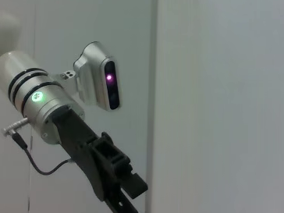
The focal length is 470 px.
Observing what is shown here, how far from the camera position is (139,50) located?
1492mm

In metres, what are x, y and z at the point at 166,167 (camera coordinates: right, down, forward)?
(0.068, 0.169, 1.315)

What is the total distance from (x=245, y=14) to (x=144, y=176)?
740mm

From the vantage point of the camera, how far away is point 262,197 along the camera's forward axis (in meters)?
0.85

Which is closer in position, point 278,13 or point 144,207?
point 278,13

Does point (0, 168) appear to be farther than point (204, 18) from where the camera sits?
Yes

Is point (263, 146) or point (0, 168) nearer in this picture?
point (263, 146)

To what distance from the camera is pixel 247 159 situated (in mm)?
895

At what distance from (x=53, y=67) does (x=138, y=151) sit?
374 millimetres

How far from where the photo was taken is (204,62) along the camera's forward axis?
1.06 metres

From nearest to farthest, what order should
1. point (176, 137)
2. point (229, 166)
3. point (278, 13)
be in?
point (278, 13) → point (229, 166) → point (176, 137)

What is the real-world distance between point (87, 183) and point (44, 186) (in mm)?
130

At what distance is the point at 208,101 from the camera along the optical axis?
1045mm

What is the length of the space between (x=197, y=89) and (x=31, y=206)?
0.68 meters

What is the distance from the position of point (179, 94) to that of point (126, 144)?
1.067 ft

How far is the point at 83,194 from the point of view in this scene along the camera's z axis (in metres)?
1.48

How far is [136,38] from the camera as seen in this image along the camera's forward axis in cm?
148.9

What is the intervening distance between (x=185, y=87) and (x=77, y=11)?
470 mm

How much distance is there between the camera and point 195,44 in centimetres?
115.9

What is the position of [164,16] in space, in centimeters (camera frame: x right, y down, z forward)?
(6.7, -27.4, 141.7)

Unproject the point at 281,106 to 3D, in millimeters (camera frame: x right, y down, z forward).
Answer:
(236, 0, 798)

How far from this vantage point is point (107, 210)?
148.7 centimetres

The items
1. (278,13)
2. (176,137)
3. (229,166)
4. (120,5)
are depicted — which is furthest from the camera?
(120,5)
